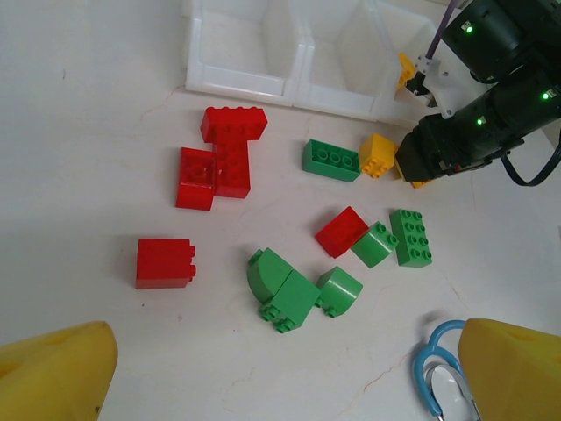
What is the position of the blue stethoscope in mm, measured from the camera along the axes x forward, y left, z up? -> (347, -165, -161)
